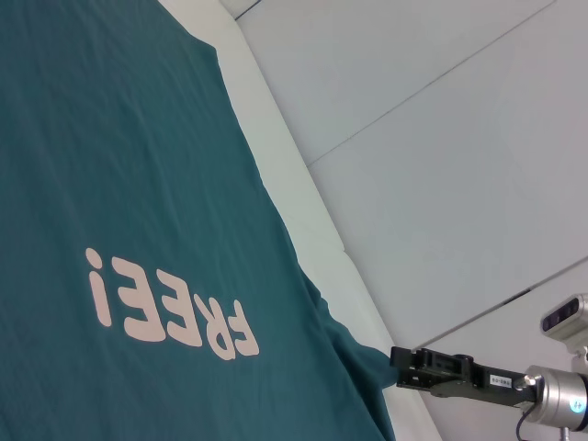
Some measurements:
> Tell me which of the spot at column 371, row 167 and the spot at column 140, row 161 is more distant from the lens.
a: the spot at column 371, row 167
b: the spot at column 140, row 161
a: the spot at column 371, row 167
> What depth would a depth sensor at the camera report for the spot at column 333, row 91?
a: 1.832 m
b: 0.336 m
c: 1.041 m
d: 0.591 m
c: 1.041 m
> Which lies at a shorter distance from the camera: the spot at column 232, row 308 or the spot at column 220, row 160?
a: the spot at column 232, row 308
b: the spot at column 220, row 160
a: the spot at column 232, row 308
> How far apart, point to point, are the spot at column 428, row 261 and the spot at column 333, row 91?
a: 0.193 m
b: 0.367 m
b: 0.367 m
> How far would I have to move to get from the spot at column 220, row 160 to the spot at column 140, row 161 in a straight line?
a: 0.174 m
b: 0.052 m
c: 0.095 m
a: 0.174 m
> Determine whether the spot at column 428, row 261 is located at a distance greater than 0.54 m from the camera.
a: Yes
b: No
a: Yes
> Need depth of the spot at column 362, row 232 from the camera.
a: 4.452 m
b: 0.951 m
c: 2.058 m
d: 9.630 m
b: 0.951 m
